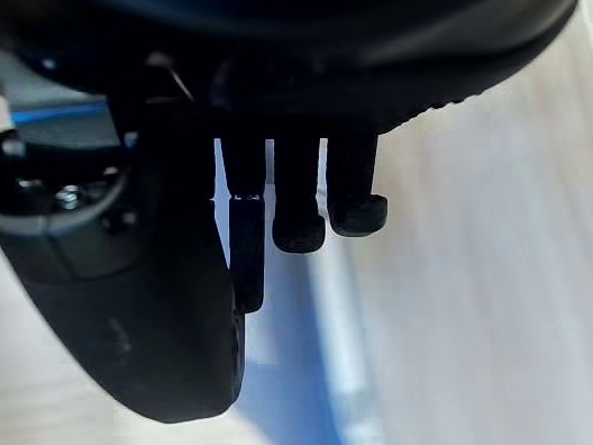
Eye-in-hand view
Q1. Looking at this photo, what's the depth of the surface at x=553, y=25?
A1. 6 cm

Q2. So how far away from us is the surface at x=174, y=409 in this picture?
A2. 8 cm

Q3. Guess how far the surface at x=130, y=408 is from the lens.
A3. 7 cm

